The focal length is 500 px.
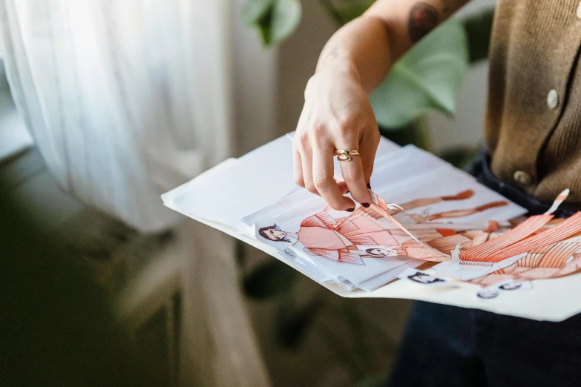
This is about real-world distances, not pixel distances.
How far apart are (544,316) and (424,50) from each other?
61 centimetres

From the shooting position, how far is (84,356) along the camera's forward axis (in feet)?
1.73

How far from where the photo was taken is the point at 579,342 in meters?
0.51

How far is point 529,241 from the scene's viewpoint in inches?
18.1

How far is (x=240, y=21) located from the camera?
1.00 meters

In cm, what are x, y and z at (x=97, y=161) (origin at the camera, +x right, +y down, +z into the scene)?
(-25, -4, 63)

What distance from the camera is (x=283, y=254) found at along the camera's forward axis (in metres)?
0.44

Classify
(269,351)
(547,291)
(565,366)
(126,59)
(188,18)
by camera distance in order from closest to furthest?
(547,291) → (565,366) → (126,59) → (188,18) → (269,351)

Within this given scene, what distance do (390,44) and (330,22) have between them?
0.59 meters

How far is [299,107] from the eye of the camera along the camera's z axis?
1183 millimetres

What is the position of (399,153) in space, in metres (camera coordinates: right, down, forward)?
(0.13, -0.05, 0.61)

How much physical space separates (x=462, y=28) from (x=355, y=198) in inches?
21.1

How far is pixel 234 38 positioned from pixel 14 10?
0.57 metres

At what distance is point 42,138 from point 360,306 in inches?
42.5

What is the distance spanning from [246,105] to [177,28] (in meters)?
0.31

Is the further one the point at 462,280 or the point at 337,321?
the point at 337,321

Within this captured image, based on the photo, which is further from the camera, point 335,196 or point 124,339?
point 124,339

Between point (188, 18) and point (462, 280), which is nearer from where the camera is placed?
point (462, 280)

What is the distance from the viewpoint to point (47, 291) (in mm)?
485

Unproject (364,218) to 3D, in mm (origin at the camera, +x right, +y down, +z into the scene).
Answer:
(74, 25, 498)

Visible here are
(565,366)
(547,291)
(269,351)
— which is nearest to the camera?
(547,291)

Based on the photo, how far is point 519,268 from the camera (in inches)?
16.6

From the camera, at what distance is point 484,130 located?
0.66 meters
